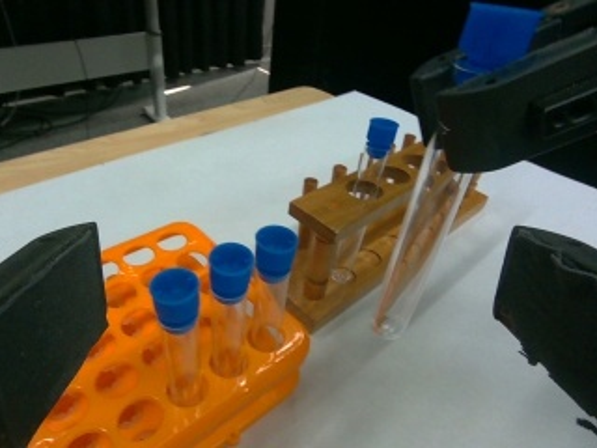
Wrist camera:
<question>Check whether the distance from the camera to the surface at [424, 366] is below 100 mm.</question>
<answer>no</answer>
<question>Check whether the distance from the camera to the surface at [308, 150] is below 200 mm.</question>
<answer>no</answer>
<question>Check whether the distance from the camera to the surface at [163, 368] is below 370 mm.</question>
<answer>yes</answer>
